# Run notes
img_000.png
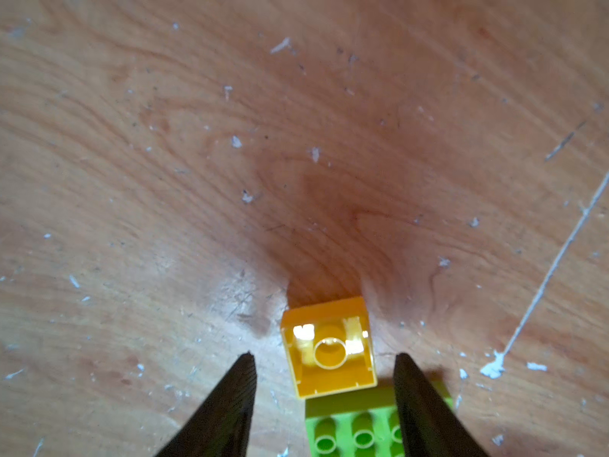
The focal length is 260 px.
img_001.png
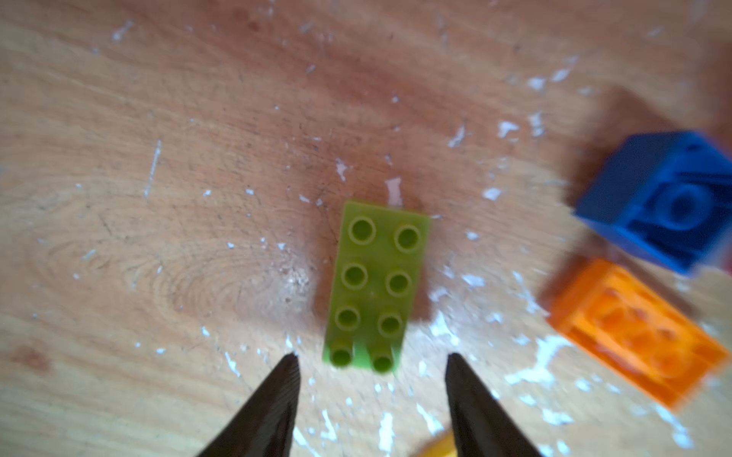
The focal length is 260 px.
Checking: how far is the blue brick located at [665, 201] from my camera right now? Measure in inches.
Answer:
3.1 in
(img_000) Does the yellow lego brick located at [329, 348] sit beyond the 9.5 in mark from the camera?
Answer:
no
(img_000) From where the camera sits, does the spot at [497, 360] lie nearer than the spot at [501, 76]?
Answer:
no
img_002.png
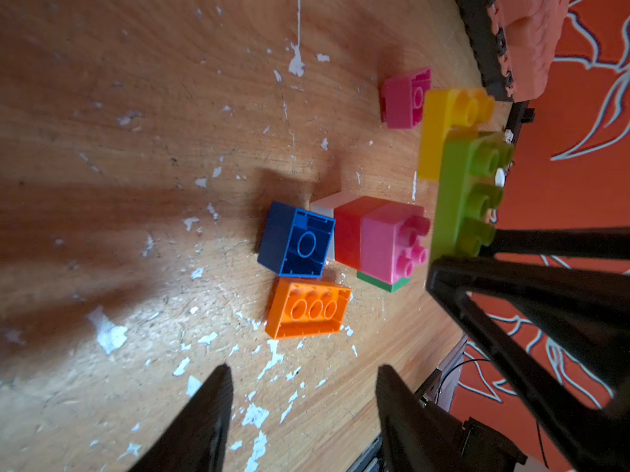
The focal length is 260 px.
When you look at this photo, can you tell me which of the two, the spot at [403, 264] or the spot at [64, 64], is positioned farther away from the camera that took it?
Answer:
the spot at [403, 264]
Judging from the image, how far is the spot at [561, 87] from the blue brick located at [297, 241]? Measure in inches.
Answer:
26.7 in
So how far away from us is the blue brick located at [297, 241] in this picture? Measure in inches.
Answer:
5.2 in
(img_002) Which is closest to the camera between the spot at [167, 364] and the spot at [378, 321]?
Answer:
the spot at [167, 364]
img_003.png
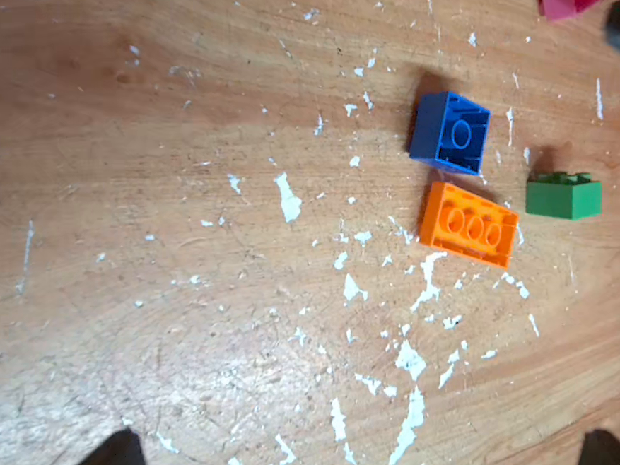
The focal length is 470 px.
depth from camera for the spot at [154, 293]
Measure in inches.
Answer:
7.3 in
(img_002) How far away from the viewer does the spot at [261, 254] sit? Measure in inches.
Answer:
5.3 in
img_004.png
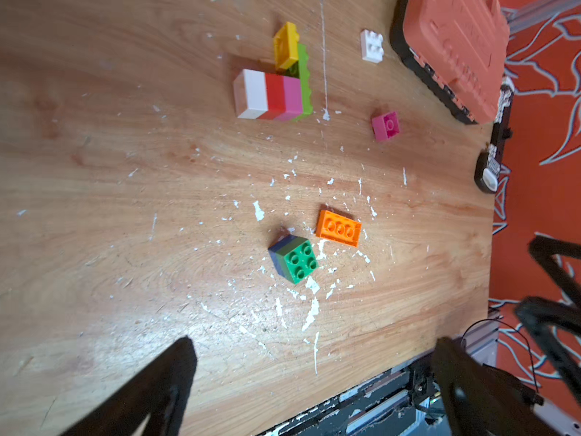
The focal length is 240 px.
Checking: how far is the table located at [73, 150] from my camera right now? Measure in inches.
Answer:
7.4 in
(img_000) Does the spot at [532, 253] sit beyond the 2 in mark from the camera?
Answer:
yes
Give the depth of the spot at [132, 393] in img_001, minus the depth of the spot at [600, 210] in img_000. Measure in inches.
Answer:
1.0 in
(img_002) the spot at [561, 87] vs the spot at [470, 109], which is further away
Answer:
the spot at [561, 87]
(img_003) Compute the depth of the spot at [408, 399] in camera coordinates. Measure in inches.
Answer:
10.2 in
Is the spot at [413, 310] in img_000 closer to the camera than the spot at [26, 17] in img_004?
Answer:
yes
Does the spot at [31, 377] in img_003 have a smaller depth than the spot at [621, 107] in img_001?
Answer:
no
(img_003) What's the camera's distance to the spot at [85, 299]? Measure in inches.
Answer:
6.8 in
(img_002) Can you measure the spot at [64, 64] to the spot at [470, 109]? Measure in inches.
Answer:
5.7 in
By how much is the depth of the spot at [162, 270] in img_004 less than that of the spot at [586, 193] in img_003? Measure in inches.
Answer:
1.7 in
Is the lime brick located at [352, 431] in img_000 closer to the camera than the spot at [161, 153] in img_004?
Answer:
yes
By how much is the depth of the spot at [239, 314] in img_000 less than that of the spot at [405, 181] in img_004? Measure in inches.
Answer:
10.7 in
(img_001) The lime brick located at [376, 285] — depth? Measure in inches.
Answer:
3.6 in
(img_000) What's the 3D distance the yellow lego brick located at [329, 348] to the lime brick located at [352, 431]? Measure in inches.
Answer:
1.6 in
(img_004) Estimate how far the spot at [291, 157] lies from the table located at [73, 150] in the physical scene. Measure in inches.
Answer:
7.1 in
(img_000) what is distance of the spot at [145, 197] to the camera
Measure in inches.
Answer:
3.8 in
